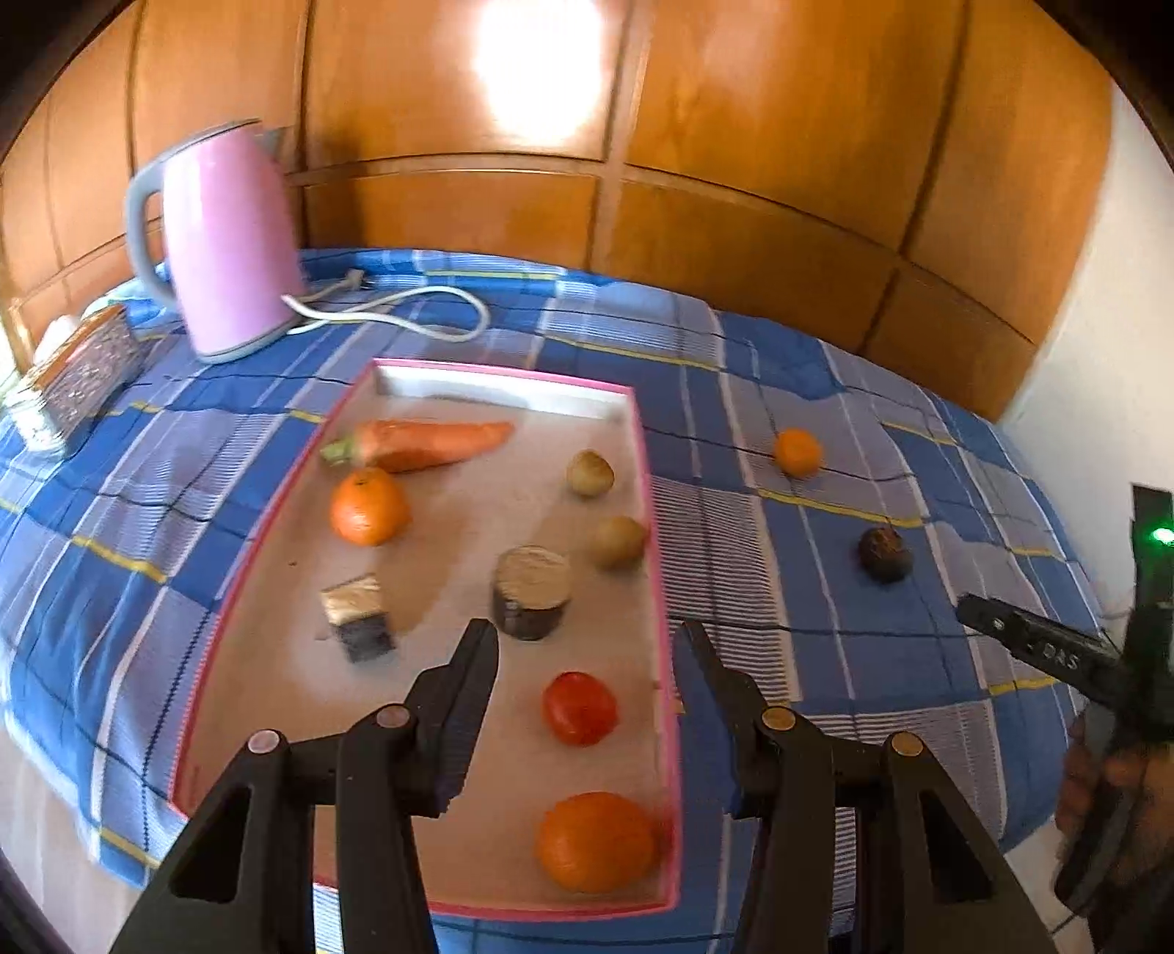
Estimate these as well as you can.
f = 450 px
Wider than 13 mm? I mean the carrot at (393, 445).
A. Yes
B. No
A. Yes
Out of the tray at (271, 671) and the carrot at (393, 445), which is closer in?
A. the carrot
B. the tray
B. the tray
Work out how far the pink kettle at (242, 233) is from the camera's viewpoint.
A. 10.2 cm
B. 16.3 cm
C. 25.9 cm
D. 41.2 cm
C. 25.9 cm
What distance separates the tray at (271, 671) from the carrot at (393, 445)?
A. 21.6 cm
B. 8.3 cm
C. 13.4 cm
C. 13.4 cm
